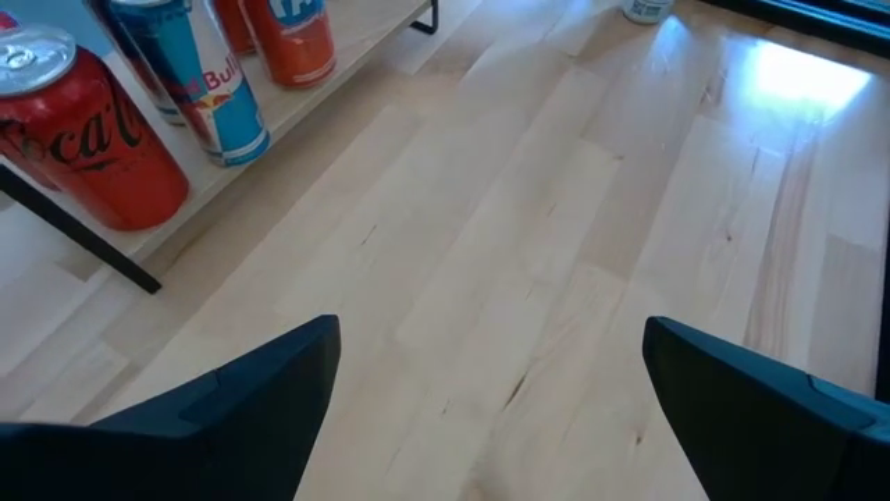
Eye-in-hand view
<question>Nudging the silver lid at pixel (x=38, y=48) sideways with fingers on its left side in the camera's view: away from the gripper or toward the gripper?</question>
<answer>toward the gripper</answer>
<question>Drag the silver lid horizontally toward the nearest side edge of the frame. Which of its sides is at the back, left or right?</question>
<answer>right</answer>
